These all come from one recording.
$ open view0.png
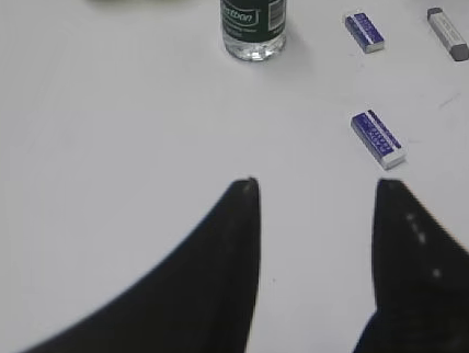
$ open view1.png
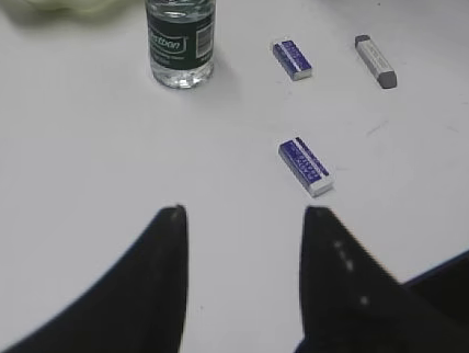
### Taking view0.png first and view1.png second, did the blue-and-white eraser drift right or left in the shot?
left

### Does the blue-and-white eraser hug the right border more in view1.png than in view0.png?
no

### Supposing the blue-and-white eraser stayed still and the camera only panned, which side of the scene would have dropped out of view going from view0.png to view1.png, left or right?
left

